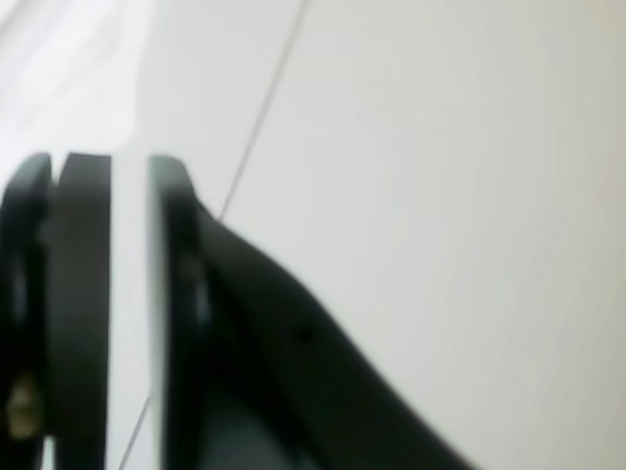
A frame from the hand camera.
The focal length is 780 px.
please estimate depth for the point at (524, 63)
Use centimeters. 38.9 centimeters
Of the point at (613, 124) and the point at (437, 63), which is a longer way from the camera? The point at (613, 124)
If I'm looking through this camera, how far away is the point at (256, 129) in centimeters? 27.8 centimeters
